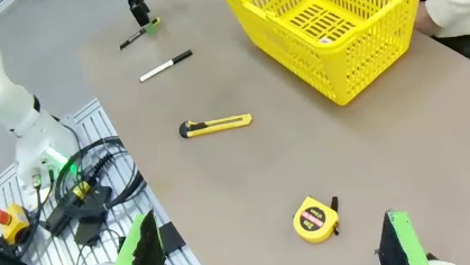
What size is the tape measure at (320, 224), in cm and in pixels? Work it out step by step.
Real size ≈ 6.7 cm
Edge pixels: (295, 212), (335, 232)
Size in the image = √((335 - 295)² + (232 - 212)²) = 45 px
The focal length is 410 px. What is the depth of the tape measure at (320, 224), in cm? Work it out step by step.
Distance from the camera = focal length × real size / size in the image = 410 × 6.7 / 45 = 61.0 cm
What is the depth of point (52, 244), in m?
0.851
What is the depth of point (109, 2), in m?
3.015
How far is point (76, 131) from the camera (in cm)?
106.3
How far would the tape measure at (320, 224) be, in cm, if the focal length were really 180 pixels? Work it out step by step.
Distance from the camera = focal length × real size / size in the image = 180 × 6.7 / 45 = 26.8 cm
